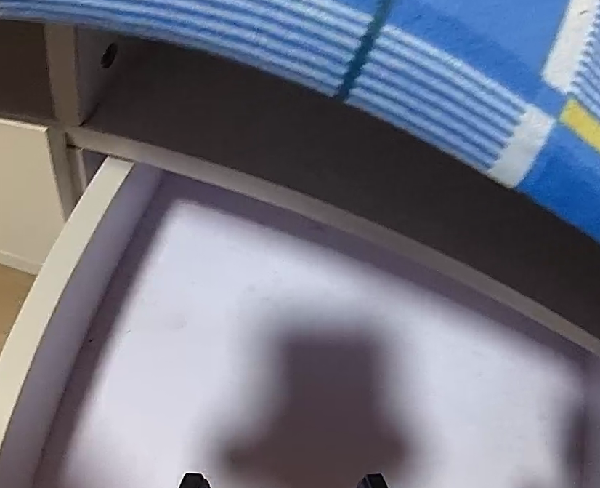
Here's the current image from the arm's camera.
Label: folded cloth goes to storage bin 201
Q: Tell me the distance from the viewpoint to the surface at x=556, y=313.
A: 243 millimetres
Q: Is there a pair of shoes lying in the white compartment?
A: No, there are no shoes in it.
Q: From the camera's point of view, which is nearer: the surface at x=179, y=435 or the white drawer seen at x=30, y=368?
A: the white drawer seen at x=30, y=368
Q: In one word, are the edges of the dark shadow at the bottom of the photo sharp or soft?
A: Soft
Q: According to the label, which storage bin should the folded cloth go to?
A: The folded cloth should go to storage bin 201.
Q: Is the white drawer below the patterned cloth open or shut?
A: Pulled open
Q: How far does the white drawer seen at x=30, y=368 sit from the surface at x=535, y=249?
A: 295 millimetres
